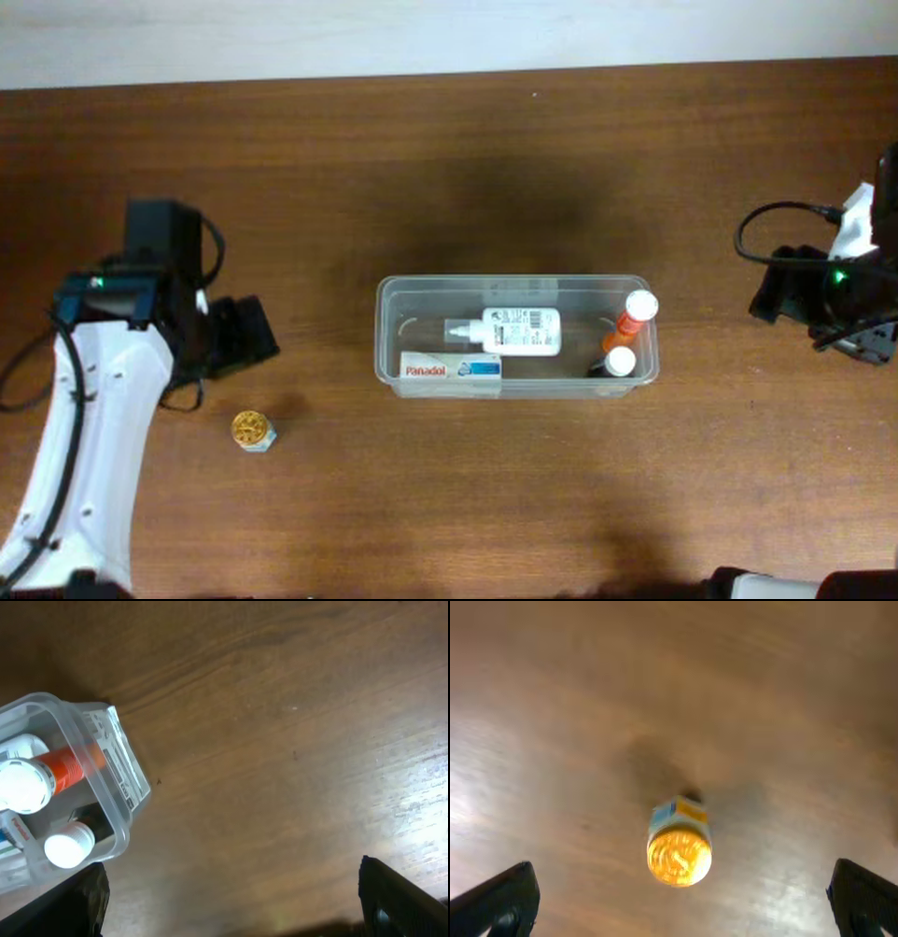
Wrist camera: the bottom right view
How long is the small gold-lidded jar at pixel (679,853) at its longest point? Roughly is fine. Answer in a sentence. At its longest, the small gold-lidded jar at pixel (679,853) measures roughly 7 cm.
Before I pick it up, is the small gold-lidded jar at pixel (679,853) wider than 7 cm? no
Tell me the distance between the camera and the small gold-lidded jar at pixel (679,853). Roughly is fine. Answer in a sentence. In this image, the depth of the small gold-lidded jar at pixel (679,853) is roughly 19 cm.
